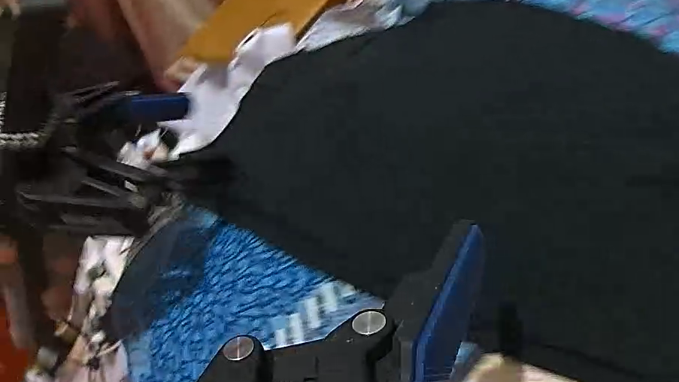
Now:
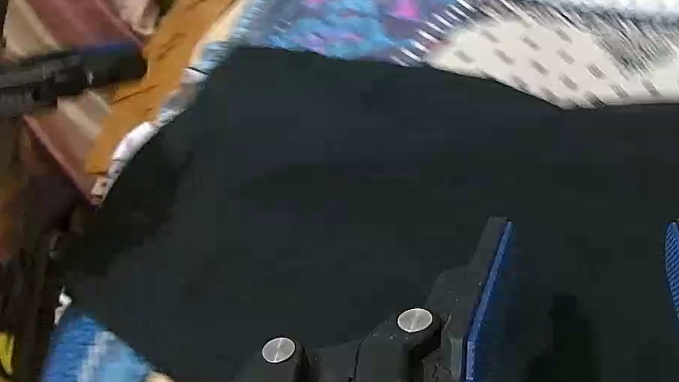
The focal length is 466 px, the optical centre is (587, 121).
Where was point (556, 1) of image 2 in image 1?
out of view
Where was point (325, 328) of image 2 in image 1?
out of view
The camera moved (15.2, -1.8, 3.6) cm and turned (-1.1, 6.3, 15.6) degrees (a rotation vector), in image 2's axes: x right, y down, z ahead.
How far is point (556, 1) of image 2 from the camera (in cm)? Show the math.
Match in image 1: out of view, so can't triangulate
Estimated depth ~ 31.1 cm
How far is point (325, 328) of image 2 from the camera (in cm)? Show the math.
Match in image 1: out of view, so can't triangulate
Estimated depth ~ 13.8 cm
